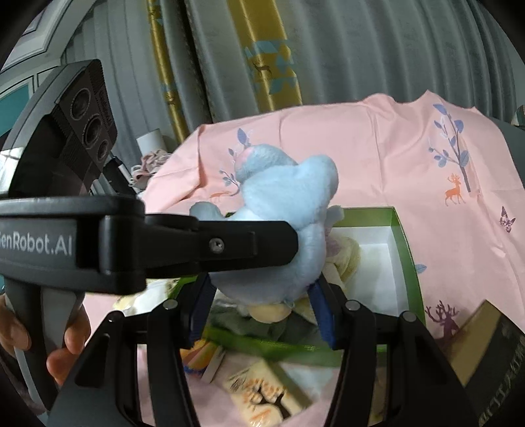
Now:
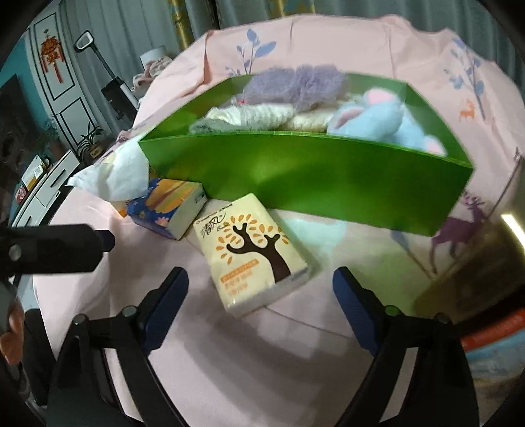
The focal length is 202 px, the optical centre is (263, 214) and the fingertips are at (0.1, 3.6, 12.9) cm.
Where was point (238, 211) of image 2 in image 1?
[254, 375]
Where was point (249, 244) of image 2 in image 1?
[264, 400]
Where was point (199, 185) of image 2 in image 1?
[220, 346]
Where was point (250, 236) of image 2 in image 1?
[265, 395]
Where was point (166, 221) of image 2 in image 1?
[200, 375]
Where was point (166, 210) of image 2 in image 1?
[199, 367]
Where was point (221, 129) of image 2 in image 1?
[237, 330]
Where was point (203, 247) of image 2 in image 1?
[233, 399]
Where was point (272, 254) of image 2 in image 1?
[279, 406]
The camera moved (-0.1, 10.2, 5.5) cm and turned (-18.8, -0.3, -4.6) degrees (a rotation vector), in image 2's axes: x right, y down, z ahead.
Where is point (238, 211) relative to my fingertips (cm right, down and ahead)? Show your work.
In image 1: (254, 375)
Lens distortion: too large to triangulate
Depth ~ 13.8 cm
Right of the camera = (x - centre x) * depth / focal length = (238 - 263) * 13.8 / 202 = -1.7 cm
Down from the camera = (y - centre y) * depth / focal length = (211 - 214) * 13.8 / 202 = -0.2 cm
From the fingertips = (right, down, depth) - fingertips = (-1.7, -0.2, 13.8) - (0.1, 3.6, 12.9) = (-1.8, -3.8, 0.9) cm
Between the fingers? no
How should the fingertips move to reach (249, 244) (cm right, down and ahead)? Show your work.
In image 1: (264, 400)
Lens distortion: too large to triangulate
Depth ~ 11.8 cm
Right of the camera = (x - centre x) * depth / focal length = (249 - 263) * 11.8 / 202 = -0.8 cm
Down from the camera = (y - centre y) * depth / focal length = (244 - 214) * 11.8 / 202 = 1.8 cm
From the fingertips = (right, down, depth) - fingertips = (-0.8, 1.8, 11.8) - (0.1, 3.6, 12.9) = (-0.9, -1.8, -1.1) cm
Between the fingers? no
